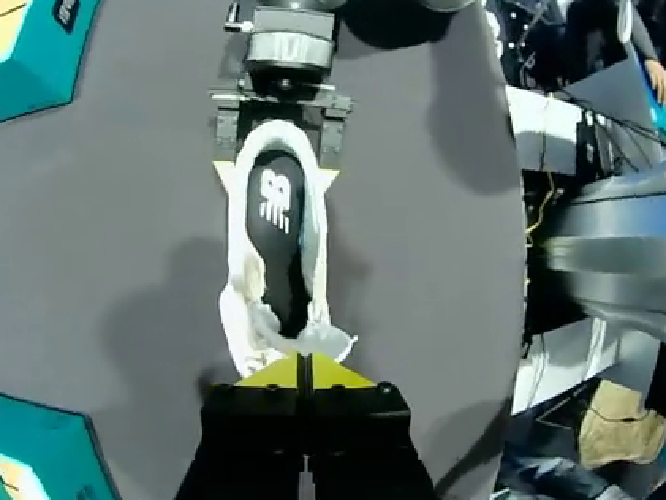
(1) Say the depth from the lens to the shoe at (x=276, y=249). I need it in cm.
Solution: About 32.4 centimeters from the camera.
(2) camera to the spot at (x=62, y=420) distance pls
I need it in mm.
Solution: Close to 287 millimeters.
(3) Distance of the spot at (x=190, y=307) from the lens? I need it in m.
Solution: Looks like 0.343 meters.
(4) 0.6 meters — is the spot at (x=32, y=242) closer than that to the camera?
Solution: yes
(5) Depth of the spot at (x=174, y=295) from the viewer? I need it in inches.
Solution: That's 13.3 inches.
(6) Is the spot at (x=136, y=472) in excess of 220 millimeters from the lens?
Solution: yes
